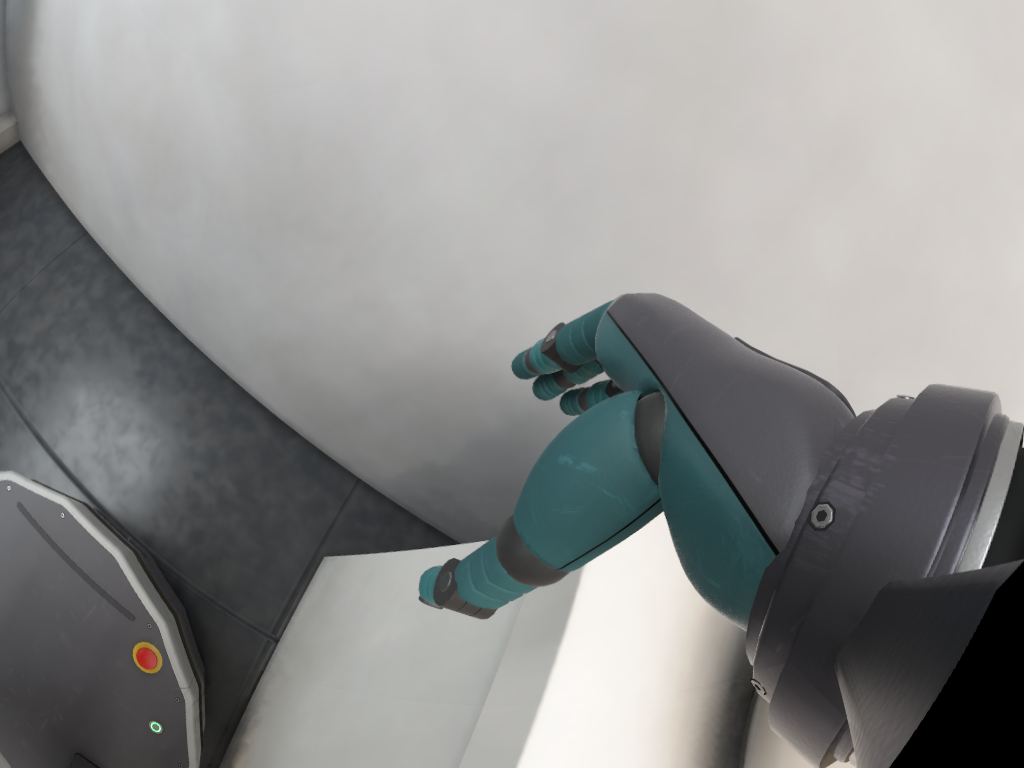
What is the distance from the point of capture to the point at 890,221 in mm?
200

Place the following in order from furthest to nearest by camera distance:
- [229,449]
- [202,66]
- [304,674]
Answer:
[229,449], [304,674], [202,66]

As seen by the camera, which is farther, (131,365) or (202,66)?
(131,365)

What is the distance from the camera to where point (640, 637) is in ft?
0.59

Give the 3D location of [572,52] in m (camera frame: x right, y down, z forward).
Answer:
(0.041, -0.225, 0.213)

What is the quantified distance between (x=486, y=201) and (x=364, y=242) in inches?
5.94

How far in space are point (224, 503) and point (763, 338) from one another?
932 millimetres

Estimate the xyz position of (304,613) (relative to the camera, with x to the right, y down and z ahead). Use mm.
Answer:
(-378, 418, 601)

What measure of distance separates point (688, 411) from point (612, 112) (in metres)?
0.26

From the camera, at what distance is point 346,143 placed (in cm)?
31.3

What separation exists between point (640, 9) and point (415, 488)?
2.700 feet

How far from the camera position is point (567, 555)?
90 millimetres

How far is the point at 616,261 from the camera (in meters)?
0.32

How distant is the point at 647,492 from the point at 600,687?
0.14 meters

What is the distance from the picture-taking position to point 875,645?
17 mm

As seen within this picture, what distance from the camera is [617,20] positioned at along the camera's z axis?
18.7 centimetres

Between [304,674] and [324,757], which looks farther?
[304,674]

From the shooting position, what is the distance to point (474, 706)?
7.22 inches

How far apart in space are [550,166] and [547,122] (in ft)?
0.12

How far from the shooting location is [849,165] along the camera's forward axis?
0.627 ft

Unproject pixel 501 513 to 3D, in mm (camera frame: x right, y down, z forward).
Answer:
(-20, 245, 750)

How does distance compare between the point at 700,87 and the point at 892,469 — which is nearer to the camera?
the point at 892,469

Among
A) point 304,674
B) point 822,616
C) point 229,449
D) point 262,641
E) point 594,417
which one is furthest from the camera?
point 229,449
